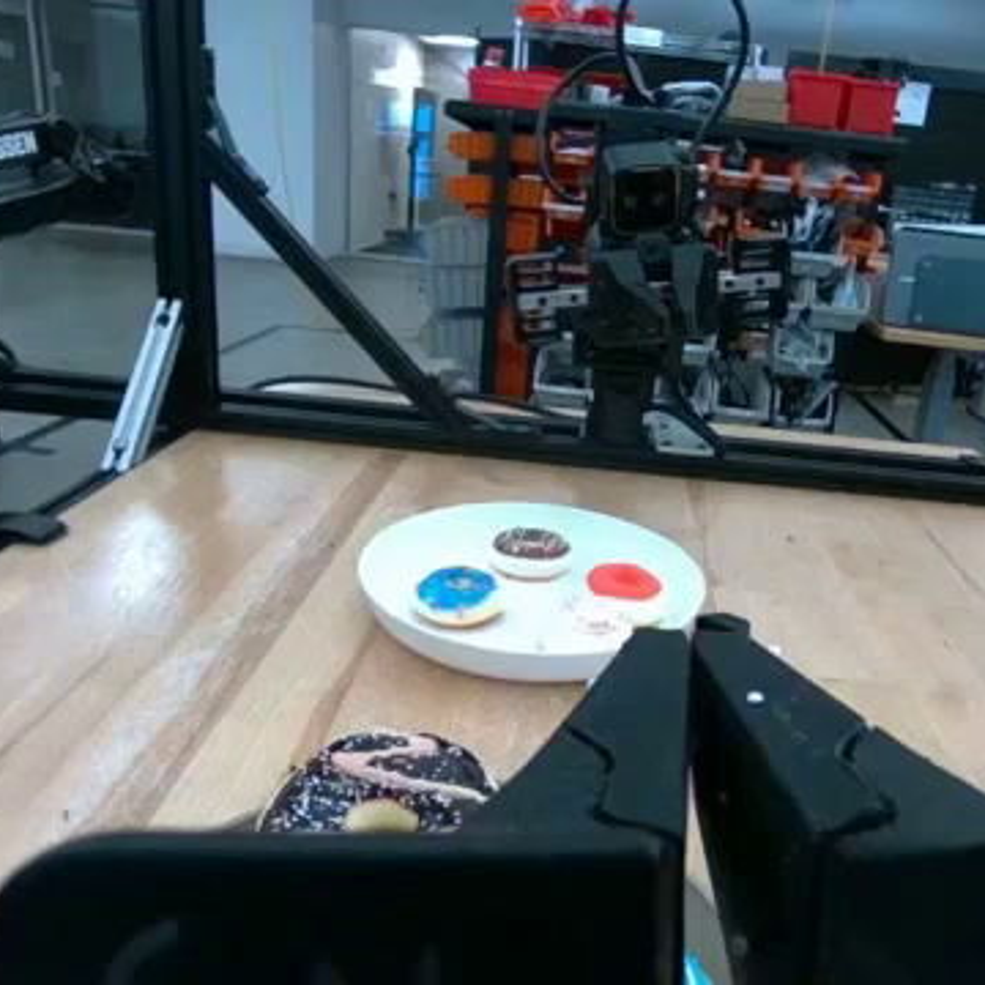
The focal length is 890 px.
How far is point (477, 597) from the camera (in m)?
0.462
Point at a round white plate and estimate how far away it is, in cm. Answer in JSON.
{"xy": [518, 647], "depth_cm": 43.4}
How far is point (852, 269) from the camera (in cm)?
216.7
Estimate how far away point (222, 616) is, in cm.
45.6
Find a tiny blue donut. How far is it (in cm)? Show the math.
Pixel: (458, 589)
Edges: (417, 596), (496, 596)
Span in the image = 496 - 417 = 79 px
Real span ~ 4.1 cm
Distance = focal length * real span / span in the image = 890 * 4.1 / 79 = 46.2 cm
